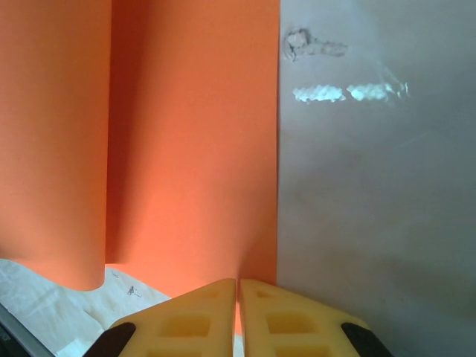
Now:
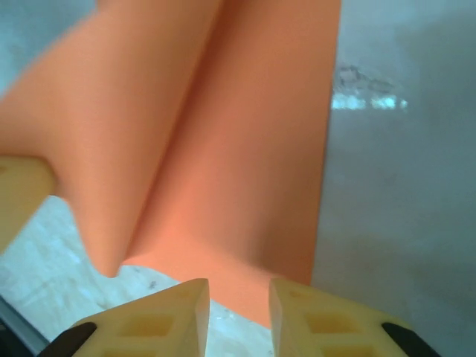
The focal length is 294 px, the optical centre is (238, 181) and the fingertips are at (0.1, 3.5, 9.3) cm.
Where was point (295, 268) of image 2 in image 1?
[263, 269]
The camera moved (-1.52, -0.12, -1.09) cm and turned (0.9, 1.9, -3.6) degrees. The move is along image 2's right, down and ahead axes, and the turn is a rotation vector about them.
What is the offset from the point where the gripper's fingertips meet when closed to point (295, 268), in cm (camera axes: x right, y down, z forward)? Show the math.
Match in image 1: (263, 269)
Lens distortion: small
With the camera's turn undone = (263, 269) rotated by (-0.9, -1.9, 3.6) degrees = (248, 275)
Shift in x = 248 − 295 = -47 px
Pixels from centre = 248 − 238 = 10 px
Depth = (focal length × move right − pixels from centre × move ahead) / shift = (294 × (-1.52) − 10 × (-1.09)) / (-47) = (-446.88 − (-10.9)) / (-47) = -435.98 / (-47) = 9.3 cm
Right of the camera = (x − centre x) × depth / focal length = (295 − 238) × 9.3 / 294 = 1.8 cm
Down from the camera = (y − centre y) × depth / focal length = (268 − 181) × 9.3 / 294 = 2.8 cm
From the fingertips = (right, down, depth) − fingertips = (1.8, 2.8, 9.3) − (0.1, 3.5, 9.3) = (1.7, -0.7, 0.0) cm
Would closing now pinch that exact spot? yes
